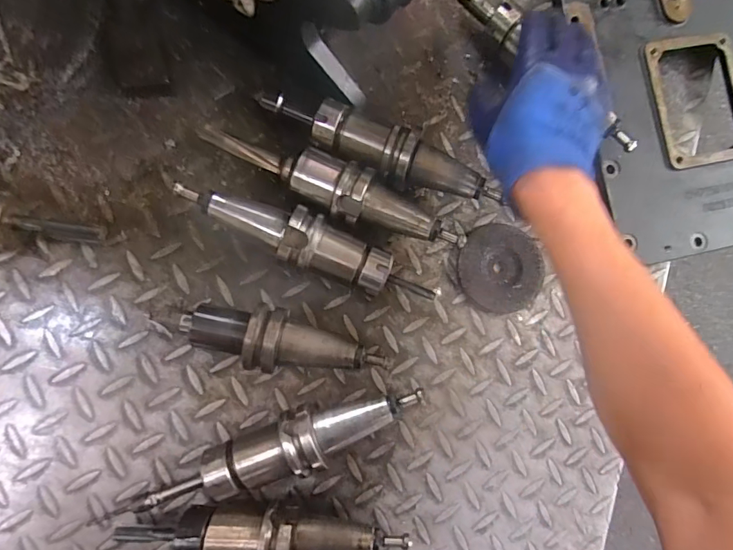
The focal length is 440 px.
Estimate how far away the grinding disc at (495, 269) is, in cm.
47.2
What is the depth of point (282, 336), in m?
0.376
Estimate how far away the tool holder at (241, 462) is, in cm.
39.4
